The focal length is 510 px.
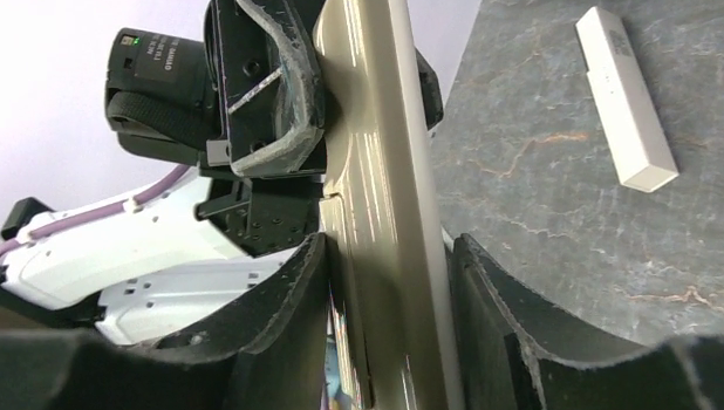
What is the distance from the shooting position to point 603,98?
344 mm

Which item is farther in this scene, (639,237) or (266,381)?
(639,237)

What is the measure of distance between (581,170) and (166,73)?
1.007 feet

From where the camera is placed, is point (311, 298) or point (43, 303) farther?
point (43, 303)

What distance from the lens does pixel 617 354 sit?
6.6cm

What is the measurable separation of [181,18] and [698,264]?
614 millimetres

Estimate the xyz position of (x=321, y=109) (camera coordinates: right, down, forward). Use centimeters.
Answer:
(-0.9, -2.3, 12.2)

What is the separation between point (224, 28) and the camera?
0.190 meters

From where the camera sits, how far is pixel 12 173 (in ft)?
2.227

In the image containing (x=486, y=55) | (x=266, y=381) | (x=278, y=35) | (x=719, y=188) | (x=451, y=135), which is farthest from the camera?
(x=451, y=135)

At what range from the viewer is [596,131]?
1.263 feet

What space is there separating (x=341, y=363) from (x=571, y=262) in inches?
11.63

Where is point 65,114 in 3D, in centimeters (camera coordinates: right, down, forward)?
(-37.2, -11.5, 65.9)

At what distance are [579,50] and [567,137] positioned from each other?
78mm

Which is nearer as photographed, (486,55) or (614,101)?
(614,101)

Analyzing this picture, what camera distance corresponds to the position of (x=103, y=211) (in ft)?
1.231

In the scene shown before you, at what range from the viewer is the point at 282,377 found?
0.251 ft

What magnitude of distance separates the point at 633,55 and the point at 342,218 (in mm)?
321

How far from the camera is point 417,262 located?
11.8 centimetres

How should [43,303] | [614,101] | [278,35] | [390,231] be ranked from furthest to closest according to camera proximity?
[43,303] → [614,101] → [278,35] → [390,231]

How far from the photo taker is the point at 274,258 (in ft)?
1.550

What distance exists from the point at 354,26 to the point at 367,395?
9.3cm

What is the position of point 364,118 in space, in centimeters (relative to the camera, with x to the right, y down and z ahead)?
(0.1, -2.1, 12.2)
